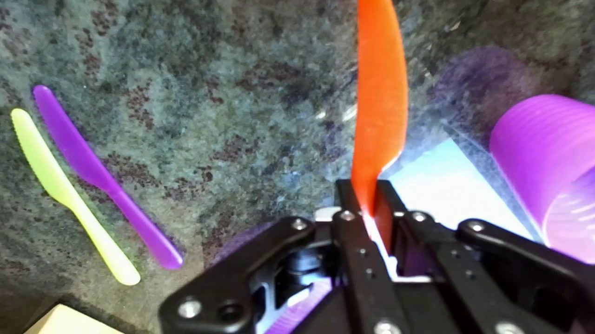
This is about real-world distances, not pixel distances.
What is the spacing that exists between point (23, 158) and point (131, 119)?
0.092 m

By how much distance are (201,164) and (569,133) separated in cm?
22.3

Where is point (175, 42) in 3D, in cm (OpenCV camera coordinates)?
(-7.5, -7.5, 20.3)

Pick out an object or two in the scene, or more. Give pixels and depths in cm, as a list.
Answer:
- green knife [65,194]: 26.1 cm
- orange plastic knife [380,83]: 14.6 cm
- purple cup [525,153]: 19.2 cm
- purple knife [109,183]: 25.5 cm

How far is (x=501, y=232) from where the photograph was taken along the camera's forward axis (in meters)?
0.116

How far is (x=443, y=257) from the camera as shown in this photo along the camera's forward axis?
0.096 metres

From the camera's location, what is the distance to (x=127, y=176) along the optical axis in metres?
0.256

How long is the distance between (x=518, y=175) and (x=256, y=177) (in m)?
0.169

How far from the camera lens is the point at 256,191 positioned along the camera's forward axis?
26.3 cm

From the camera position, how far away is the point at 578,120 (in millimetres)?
176

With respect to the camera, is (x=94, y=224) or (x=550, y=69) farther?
(x=94, y=224)

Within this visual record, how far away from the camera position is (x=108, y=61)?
0.687 feet

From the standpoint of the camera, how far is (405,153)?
24.5cm

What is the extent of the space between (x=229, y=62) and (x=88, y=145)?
0.399 feet

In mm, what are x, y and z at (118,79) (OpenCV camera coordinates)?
(-115, -57, 216)

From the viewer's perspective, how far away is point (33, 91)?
8.60 inches

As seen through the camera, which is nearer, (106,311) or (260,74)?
(260,74)

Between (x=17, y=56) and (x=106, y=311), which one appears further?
(x=106, y=311)
